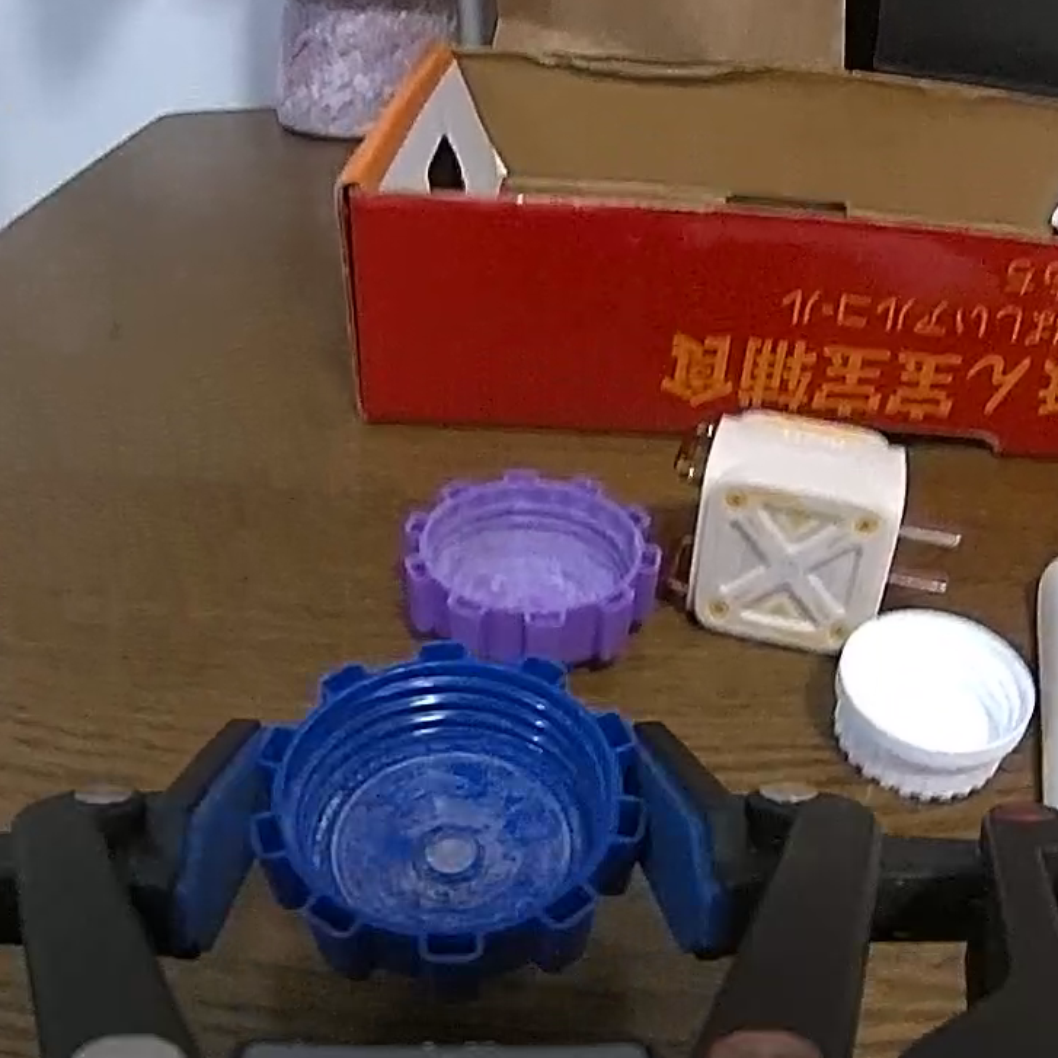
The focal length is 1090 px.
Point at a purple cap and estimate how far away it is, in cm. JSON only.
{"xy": [517, 562], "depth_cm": 23.1}
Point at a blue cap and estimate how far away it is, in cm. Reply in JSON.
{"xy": [444, 818], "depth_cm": 14.4}
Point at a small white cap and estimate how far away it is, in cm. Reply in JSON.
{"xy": [937, 693], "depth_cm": 19.3}
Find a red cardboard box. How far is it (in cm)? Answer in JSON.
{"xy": [566, 246], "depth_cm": 27.7}
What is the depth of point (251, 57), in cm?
68.6
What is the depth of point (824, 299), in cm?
27.5
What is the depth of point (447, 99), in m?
0.425
